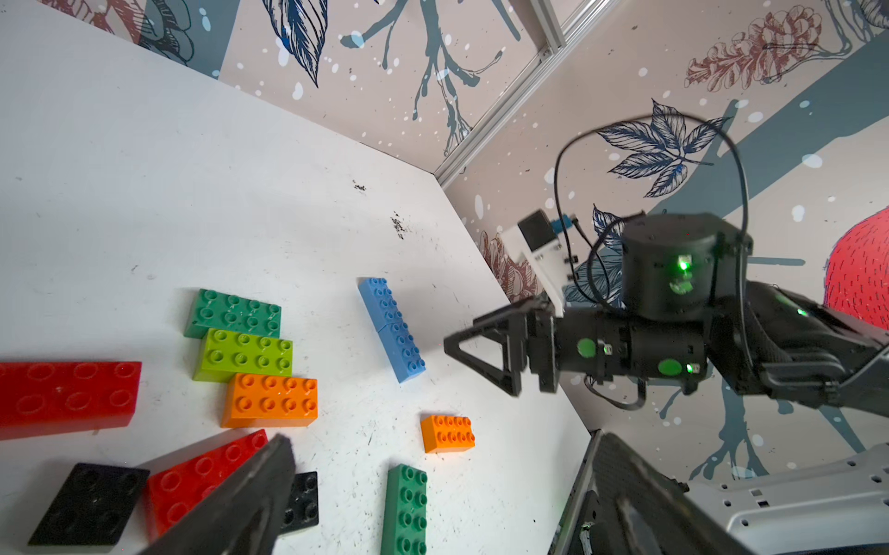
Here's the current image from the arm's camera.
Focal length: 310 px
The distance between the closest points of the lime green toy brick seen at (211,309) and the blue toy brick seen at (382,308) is 5 inches.
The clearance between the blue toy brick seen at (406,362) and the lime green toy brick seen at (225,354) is 5 inches.
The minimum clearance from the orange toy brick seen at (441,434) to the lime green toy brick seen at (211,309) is 7 inches.
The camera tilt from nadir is 63 degrees.
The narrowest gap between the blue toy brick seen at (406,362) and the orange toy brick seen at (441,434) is 2 inches.
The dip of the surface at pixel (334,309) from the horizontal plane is 0 degrees.
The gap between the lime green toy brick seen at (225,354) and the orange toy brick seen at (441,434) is 6 inches.
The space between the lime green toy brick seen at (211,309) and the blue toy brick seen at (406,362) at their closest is 5 inches.
